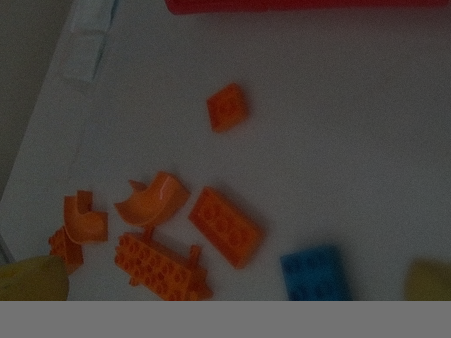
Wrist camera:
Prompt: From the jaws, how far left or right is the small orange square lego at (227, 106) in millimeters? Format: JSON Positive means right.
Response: {"right_mm": -7}

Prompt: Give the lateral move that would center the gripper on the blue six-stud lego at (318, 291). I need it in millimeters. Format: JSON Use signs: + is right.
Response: {"right_mm": 47}

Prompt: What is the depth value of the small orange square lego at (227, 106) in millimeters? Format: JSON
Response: {"estimate_mm": 285}

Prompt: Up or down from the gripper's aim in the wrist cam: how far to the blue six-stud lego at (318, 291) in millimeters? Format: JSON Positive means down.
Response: {"down_mm": 86}

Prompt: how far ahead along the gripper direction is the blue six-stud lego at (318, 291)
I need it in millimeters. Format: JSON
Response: {"estimate_mm": 69}

